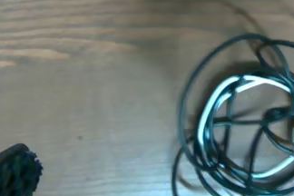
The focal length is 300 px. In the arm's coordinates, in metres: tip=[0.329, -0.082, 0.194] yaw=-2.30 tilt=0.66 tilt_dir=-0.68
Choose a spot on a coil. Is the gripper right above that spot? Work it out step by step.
Coil: at (255, 124)
Where the gripper would land: (181, 136)
Error right in the picture ≈ 0.072 m
Error up in the picture ≈ 0.011 m
Picture right, in the arm's axes = (cos(yaw), sin(yaw)) = (cos(-2.30), sin(-2.30)) = (-0.666, -0.746)
Picture up, in the arm's axes = (-sin(yaw), cos(yaw)) = (0.746, -0.666)
Move = error right × picture right + error up × picture up = 0.072 × (-0.666, -0.746) + 0.011 × (0.746, -0.666) = (-0.040, -0.061) m
Target = tip + move = (0.329, -0.082) + (-0.040, -0.061) = (0.289, -0.143) m
Length of the move = √((-0.040)² + (-0.061)²) = 0.073 m
Lined up (within 0.02 m)? 0.073 ≥ 0.02, so no
